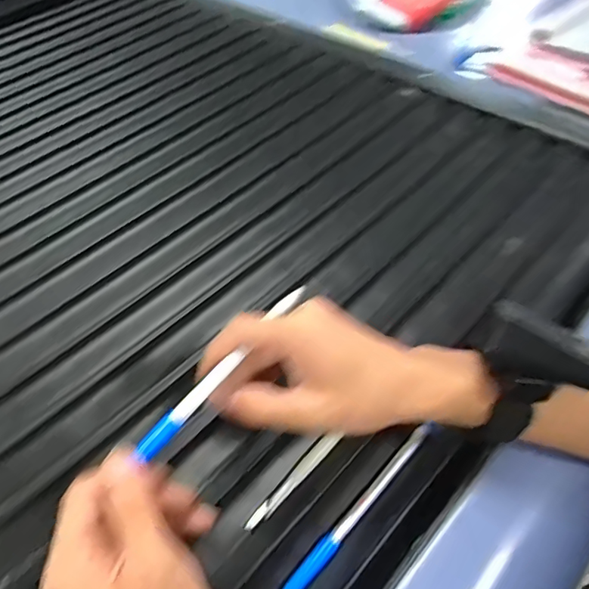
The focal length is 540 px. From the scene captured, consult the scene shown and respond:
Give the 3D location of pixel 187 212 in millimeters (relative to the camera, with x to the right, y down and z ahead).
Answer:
(-116, -88, 583)

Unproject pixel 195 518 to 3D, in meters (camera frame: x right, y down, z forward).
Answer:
(-0.056, 0.127, 0.306)

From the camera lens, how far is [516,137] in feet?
2.031

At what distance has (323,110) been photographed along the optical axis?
2.153 ft

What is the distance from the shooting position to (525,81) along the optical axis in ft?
2.257

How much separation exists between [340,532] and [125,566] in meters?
0.153

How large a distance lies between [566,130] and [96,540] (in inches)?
24.54

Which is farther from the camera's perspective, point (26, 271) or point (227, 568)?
point (26, 271)

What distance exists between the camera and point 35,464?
402 mm

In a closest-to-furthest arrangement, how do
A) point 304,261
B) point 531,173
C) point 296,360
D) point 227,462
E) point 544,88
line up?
1. point 296,360
2. point 227,462
3. point 304,261
4. point 531,173
5. point 544,88

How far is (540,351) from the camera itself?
12.10 inches

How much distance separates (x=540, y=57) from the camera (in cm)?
69.8

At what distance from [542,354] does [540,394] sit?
0.028 meters

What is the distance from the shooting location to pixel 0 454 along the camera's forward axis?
411 mm

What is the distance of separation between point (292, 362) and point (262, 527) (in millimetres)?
123

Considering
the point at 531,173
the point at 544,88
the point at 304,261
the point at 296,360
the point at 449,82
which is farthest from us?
the point at 449,82

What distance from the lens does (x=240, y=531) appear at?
35.8cm

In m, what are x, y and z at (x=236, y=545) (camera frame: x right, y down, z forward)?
(-0.038, 0.165, 0.354)

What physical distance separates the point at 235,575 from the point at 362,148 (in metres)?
0.501

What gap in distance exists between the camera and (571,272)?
51.1 centimetres

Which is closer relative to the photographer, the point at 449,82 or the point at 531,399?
the point at 531,399

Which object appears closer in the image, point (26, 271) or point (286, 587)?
point (286, 587)

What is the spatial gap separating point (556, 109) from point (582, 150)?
7.5cm
